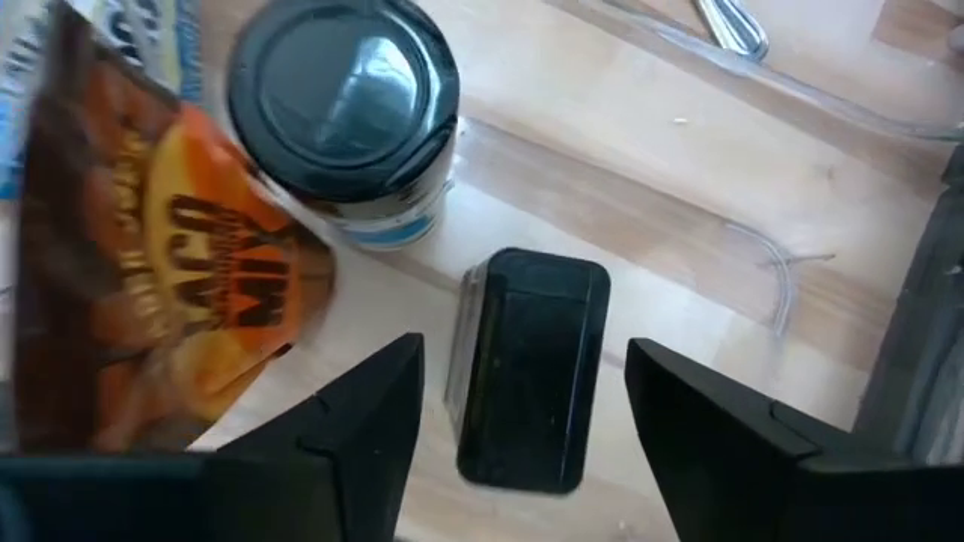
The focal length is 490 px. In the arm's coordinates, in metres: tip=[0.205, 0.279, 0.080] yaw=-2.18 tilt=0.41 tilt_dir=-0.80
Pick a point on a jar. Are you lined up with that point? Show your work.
Jar: pixel (347, 112)
Where the gripper would land: (525, 353)
Error right in the picture ≈ -0.037 m
Error up in the picture ≈ 0.046 m
Picture right, in the arm's axes = (cos(yaw), sin(yaw)) = (cos(-2.18), sin(-2.18)) = (-0.572, -0.820)
Picture up, in the arm's axes = (-sin(yaw), cos(yaw)) = (0.820, -0.572)
Move = error right × picture right + error up × picture up = -0.037 × (-0.572, -0.820) + 0.046 × (0.820, -0.572) = (0.059, 0.004) m
Target = tip + move = (0.205, 0.279) + (0.059, 0.004) = (0.264, 0.283) m
Distance to move = √(0.059² + 0.004²) = 0.059 m
Lined up (within 0.02 m)? 0.059 ≥ 0.02, so no
